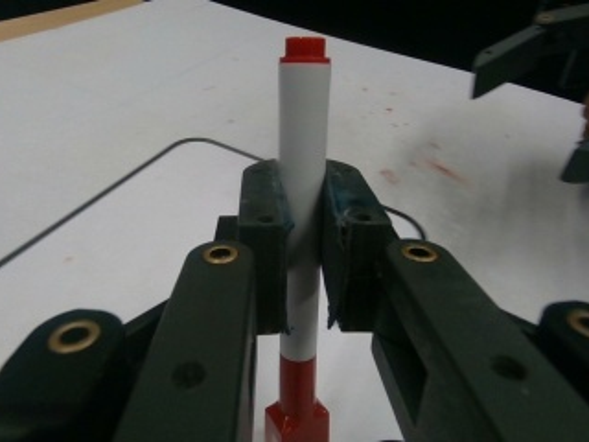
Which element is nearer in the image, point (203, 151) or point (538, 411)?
point (538, 411)

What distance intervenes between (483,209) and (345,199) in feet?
0.633

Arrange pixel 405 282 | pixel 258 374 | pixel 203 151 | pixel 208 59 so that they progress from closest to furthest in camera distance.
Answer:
1. pixel 405 282
2. pixel 258 374
3. pixel 203 151
4. pixel 208 59

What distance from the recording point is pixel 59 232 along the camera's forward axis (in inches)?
6.98

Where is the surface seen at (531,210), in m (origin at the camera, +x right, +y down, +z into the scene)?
(0.150, -0.006, 0.261)

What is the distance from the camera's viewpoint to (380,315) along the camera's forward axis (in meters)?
0.086

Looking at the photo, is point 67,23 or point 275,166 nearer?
point 275,166

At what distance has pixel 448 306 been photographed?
0.064 m

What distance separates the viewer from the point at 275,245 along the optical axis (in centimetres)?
8.1

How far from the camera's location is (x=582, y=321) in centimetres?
6.4

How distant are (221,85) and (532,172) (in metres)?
0.250

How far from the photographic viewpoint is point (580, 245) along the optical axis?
0.791 feet

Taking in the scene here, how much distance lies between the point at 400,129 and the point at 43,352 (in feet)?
0.996

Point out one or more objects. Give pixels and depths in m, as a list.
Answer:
- red-capped marker (302, 185): 0.099 m

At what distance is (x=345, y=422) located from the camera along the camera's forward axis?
0.447 ft

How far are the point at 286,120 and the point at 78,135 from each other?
203 mm

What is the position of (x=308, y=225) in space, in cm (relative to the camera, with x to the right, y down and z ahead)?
(0.3, 0.1, 10.2)

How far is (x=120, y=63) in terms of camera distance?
1.094 feet
